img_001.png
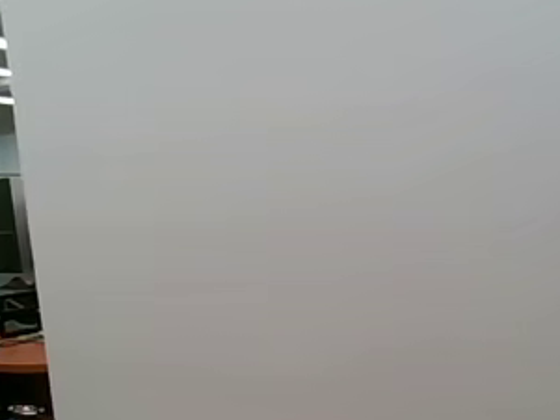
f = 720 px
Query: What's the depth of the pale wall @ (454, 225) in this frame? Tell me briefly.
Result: The pale wall @ (454, 225) sits 53.8 cm from the camera.
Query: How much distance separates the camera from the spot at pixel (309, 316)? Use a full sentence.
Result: From the viewpoint of this photo, the spot at pixel (309, 316) is 61.7 cm away.
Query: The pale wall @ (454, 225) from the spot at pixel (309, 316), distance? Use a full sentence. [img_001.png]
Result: The 3D distance between the pale wall @ (454, 225) and the spot at pixel (309, 316) comes to 15.3 cm.
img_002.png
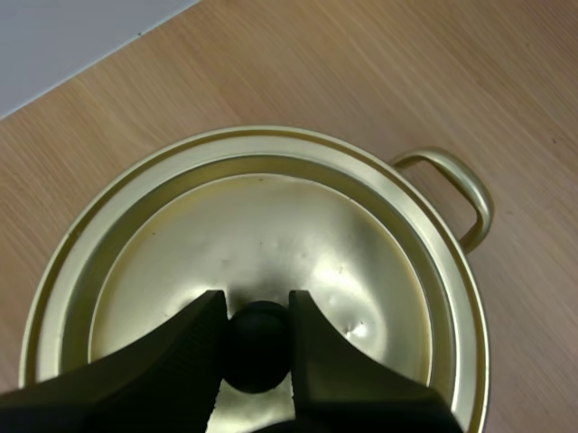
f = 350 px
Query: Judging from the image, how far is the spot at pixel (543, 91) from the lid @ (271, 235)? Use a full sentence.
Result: Going straight from the spot at pixel (543, 91) to the lid @ (271, 235) covers 24.1 cm.
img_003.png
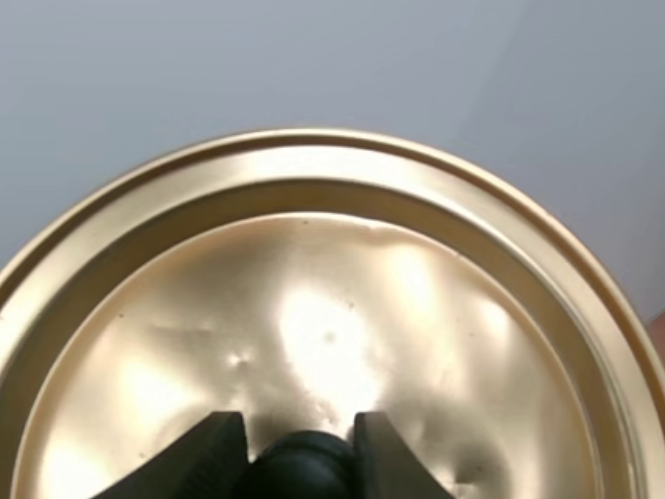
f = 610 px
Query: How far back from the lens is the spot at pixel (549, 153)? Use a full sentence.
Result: Along the camera's viewing axis, the spot at pixel (549, 153) is 51.6 cm out.
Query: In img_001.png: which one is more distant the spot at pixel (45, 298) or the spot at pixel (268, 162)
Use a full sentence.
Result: Of the pair the spot at pixel (45, 298) and the spot at pixel (268, 162), the one farther out is the spot at pixel (45, 298).
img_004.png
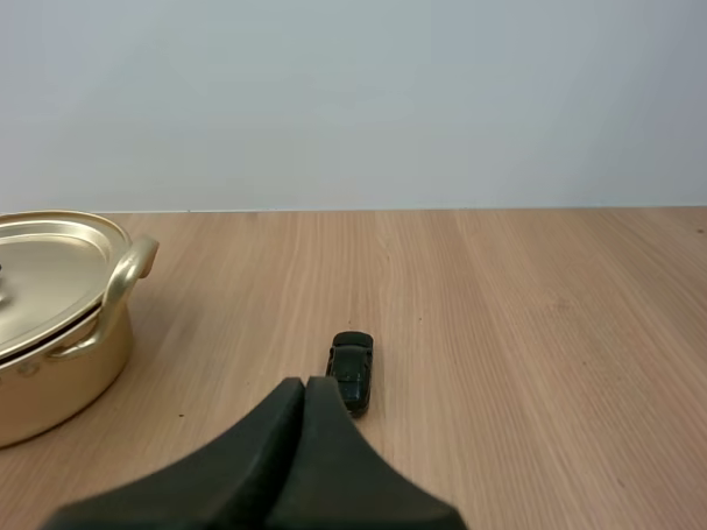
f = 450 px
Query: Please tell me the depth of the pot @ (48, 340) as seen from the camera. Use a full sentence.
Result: In camera coordinates, the pot @ (48, 340) has a depth of 22.7 cm.
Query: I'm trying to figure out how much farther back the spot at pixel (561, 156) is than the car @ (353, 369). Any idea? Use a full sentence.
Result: The extra depth of the spot at pixel (561, 156) over the car @ (353, 369) is 18.4 cm.
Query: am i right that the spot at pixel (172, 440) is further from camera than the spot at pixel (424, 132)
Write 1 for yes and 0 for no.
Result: 0
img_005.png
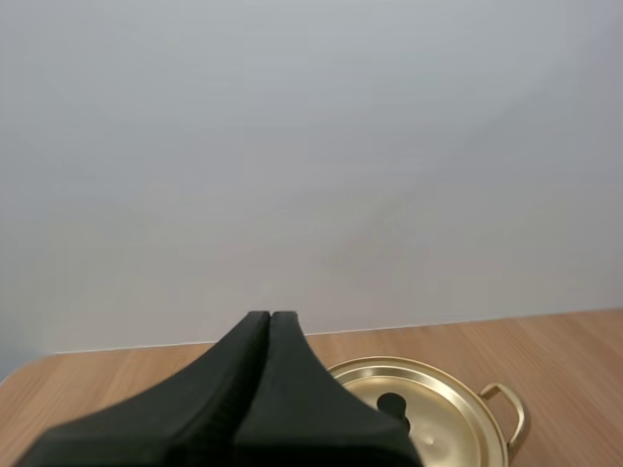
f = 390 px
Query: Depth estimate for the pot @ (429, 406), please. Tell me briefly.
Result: From the lens, the pot @ (429, 406) is about 33.2 cm away.
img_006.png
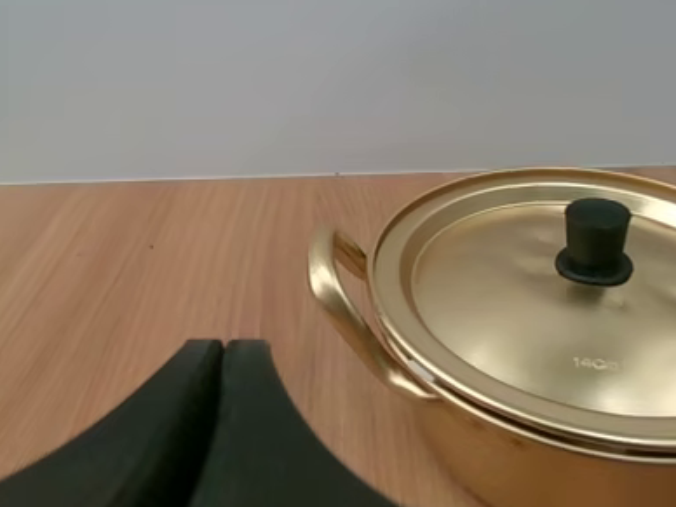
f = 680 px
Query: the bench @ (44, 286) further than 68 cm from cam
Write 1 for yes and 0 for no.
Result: 0
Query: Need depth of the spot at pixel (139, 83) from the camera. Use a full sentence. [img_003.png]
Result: From where the picture was taken, the spot at pixel (139, 83) is about 34.0 cm away.
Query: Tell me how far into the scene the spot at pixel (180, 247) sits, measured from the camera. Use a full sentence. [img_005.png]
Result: The camera sees the spot at pixel (180, 247) at a depth of 48.6 cm.
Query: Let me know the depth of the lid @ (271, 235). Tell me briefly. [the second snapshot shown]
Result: The lid @ (271, 235) is at a depth of 15.5 cm.
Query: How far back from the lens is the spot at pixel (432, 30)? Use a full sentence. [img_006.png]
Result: Looking through the camera, the spot at pixel (432, 30) is about 43.9 cm away.
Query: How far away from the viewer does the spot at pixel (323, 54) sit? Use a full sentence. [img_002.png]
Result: The distance between the lens and the spot at pixel (323, 54) is 26.3 cm.
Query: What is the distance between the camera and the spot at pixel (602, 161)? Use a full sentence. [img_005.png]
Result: As far as I can tell, the spot at pixel (602, 161) is 48.1 cm from the camera.
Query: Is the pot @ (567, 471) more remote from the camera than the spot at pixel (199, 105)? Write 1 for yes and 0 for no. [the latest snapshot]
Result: 0
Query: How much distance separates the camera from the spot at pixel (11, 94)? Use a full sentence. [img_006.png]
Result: The camera is separated from the spot at pixel (11, 94) by 46.5 cm.
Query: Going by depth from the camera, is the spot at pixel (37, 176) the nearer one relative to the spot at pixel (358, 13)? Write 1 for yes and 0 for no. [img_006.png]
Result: 0
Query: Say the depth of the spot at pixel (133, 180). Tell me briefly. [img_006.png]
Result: The spot at pixel (133, 180) sits 50.3 cm from the camera.
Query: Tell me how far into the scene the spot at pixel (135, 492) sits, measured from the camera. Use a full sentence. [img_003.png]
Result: The camera sees the spot at pixel (135, 492) at a depth of 8.5 cm.
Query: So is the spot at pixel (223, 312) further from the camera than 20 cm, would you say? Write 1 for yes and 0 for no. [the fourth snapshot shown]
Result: 1
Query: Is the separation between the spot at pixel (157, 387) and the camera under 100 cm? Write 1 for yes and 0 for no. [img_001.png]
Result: 1
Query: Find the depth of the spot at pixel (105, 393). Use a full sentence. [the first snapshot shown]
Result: The distance from the camera to the spot at pixel (105, 393) is 77.9 cm.
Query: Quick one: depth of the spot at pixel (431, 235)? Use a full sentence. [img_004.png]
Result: The z-distance from the camera to the spot at pixel (431, 235) is 43.7 cm.
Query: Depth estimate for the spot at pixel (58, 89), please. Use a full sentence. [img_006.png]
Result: The spot at pixel (58, 89) is at a depth of 46.2 cm.
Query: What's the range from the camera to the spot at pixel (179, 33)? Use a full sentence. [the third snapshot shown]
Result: The estimated depth of the spot at pixel (179, 33) from the camera is 34.1 cm.
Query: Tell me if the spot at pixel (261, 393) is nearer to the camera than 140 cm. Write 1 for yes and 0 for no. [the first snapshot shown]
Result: 1
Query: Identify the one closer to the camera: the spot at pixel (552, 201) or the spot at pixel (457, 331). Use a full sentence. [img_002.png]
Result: Of the spot at pixel (552, 201) and the spot at pixel (457, 331), the shallower in depth is the spot at pixel (457, 331).
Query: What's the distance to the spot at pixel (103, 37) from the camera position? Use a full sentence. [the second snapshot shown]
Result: Relative to the camera, the spot at pixel (103, 37) sits at a depth of 25.4 cm.
